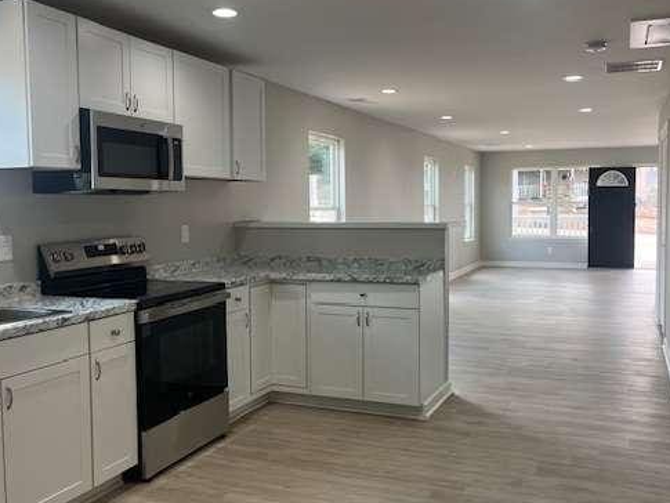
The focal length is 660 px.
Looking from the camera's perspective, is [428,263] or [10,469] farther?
[428,263]

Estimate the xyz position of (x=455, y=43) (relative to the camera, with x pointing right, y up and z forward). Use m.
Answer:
(0.81, 1.40, 4.37)

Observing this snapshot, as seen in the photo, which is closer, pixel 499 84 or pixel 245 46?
pixel 245 46

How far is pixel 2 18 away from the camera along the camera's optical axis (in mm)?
3109

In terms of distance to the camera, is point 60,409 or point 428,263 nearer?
point 60,409

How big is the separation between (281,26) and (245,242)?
183cm

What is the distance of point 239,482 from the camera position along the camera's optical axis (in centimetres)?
332

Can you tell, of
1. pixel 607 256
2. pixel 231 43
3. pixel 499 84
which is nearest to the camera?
pixel 231 43

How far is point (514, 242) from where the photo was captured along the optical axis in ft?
44.8

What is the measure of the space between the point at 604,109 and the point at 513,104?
128 centimetres

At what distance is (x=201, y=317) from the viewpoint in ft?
12.2

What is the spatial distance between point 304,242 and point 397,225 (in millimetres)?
778

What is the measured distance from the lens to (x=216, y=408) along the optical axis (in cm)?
386

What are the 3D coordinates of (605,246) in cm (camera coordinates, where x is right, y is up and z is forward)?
(541, 10, 1286)

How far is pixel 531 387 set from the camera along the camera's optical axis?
4.84 m

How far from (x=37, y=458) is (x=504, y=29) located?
3.42 metres

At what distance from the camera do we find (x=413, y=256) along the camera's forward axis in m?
4.56

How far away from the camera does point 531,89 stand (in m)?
6.12

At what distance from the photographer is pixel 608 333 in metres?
6.68

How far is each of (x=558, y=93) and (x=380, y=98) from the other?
1.76 meters

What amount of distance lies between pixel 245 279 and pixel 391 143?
4.77 meters

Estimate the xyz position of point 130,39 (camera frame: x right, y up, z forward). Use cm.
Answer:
(-112, 117, 367)

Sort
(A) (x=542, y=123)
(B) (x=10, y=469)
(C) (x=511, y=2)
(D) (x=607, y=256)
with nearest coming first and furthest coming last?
(B) (x=10, y=469)
(C) (x=511, y=2)
(A) (x=542, y=123)
(D) (x=607, y=256)
